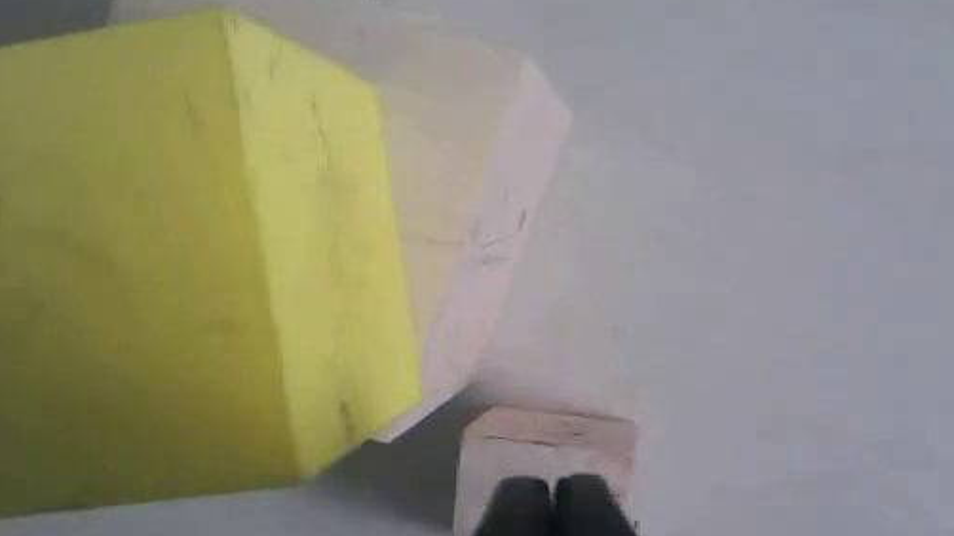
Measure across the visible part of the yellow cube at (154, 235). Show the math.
True size ≈ 5.9 cm
Endpoints: (131, 26), (183, 494)
Size in pixels = √((183 − 131)² + (494 − 26)²) = 471 px
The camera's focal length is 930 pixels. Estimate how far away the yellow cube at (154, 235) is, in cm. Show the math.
Distance = focal length × true size ÷ size in pixels = 930 × 5.9 ÷ 471 = 11.6 cm
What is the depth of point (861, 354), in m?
0.238
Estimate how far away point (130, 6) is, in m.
0.179
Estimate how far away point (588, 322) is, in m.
0.249
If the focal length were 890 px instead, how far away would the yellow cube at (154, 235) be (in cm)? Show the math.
Distance = focal length × true size ÷ size in pixels = 890 × 5.9 ÷ 471 = 11.1 cm
